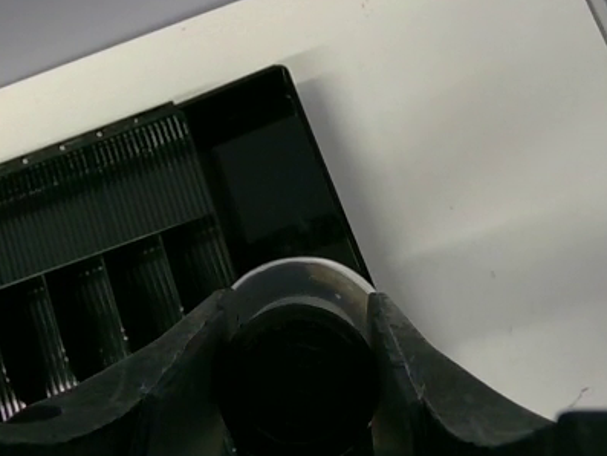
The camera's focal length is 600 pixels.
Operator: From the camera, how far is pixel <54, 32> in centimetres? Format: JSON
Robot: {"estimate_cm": 44.1}
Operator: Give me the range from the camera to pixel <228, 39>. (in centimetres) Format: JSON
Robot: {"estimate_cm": 47.0}
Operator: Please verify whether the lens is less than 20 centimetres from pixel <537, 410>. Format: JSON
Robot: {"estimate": false}
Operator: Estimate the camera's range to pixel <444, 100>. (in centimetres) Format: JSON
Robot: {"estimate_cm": 44.7}
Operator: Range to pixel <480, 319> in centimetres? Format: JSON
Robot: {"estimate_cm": 42.1}
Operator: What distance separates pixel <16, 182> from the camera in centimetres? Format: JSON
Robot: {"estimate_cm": 43.4}
